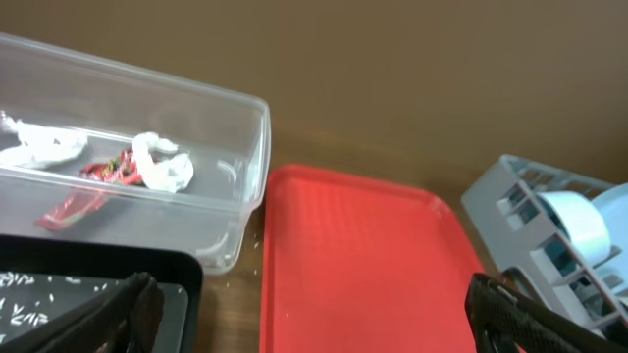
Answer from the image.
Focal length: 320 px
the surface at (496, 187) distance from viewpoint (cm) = 50
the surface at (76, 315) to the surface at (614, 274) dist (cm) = 63
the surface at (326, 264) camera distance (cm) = 37
